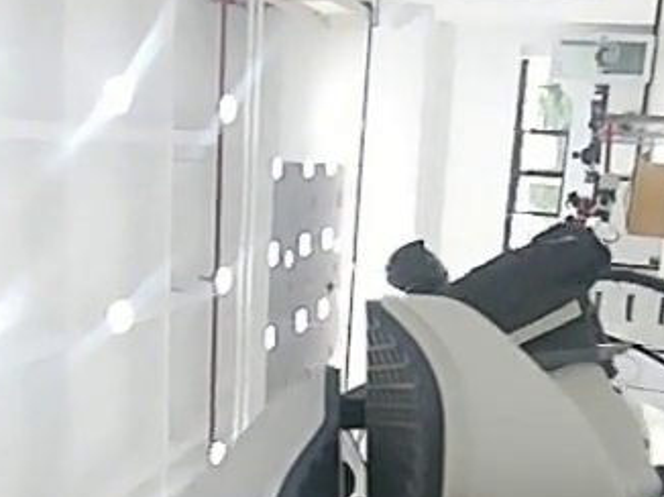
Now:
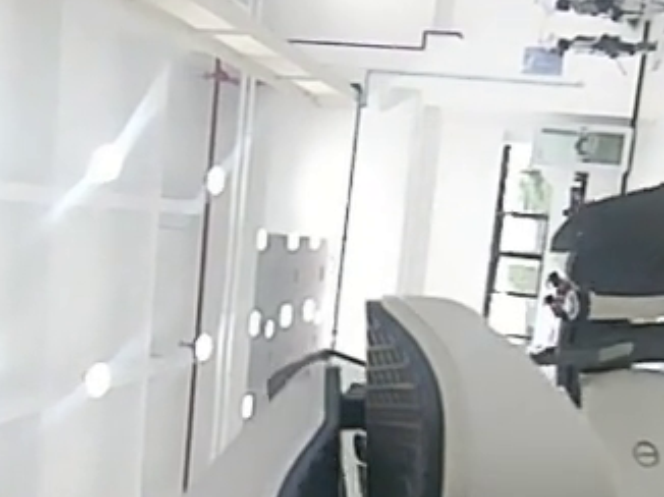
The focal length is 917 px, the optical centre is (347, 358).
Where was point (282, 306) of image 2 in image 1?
[300, 235]
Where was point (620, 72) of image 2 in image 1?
out of view
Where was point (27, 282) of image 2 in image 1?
[44, 221]
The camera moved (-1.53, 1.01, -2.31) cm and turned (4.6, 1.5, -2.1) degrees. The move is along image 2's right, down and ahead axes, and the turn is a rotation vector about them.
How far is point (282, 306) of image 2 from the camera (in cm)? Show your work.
Match in image 1: (300, 235)
Lens distortion: small
Without the rotation = (300, 235) rotated by (-4.6, -1.5, 2.1) degrees = (280, 307)
Disparity in x = 280 - 282 = -2 px, too small to triangulate
Depth ~ 795.5 cm
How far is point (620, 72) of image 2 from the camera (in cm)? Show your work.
Match in image 1: out of view, so can't triangulate
Depth ~ 711.4 cm
